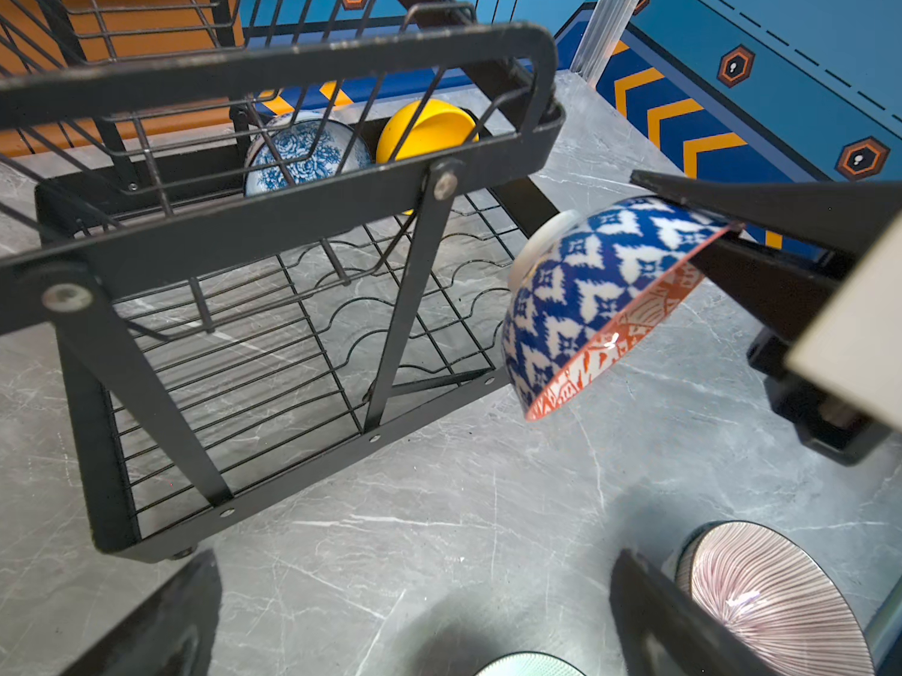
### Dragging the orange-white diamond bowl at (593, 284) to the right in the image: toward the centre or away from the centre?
away from the centre

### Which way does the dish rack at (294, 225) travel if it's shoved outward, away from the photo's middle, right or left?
left

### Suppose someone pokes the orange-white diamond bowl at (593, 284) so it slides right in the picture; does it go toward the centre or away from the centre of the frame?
away from the centre

